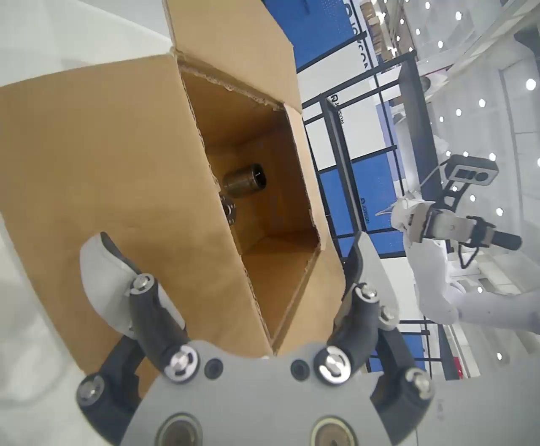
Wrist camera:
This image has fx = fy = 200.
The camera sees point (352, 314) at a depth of 7.6 cm.
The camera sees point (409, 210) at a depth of 42.2 cm.
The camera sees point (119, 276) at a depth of 7.9 cm.
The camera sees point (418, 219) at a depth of 32.2 cm.
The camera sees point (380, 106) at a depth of 236.2 cm.
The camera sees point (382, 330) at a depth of 7.9 cm.
